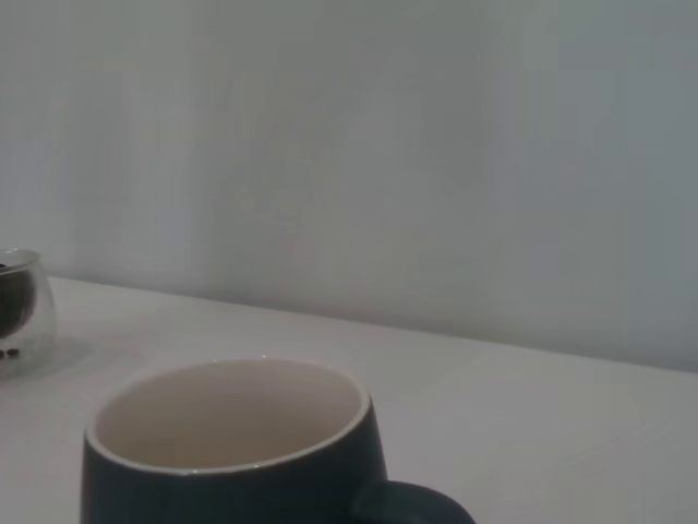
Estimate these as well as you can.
point [616, 374] camera range (inches): 17
point [566, 334] camera range (inches): 19
more remote of point [65, 98] and point [480, 218]: point [65, 98]
estimated depth of point [197, 183] (inches): 23
point [32, 450] to point [616, 374] dist (inches): 13
